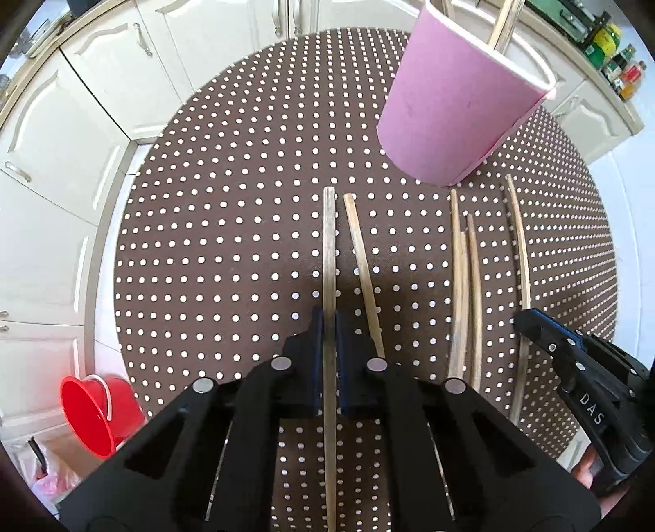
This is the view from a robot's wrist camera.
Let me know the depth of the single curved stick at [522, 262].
~14.5 cm
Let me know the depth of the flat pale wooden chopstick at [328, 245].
~14.1 cm
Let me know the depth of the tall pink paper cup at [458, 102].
~9.1 cm
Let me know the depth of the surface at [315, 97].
~17.3 cm
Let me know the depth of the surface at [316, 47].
~19.3 cm
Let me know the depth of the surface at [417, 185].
~15.9 cm
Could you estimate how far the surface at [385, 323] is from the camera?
~13.5 cm
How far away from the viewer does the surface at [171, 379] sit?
~11.7 cm
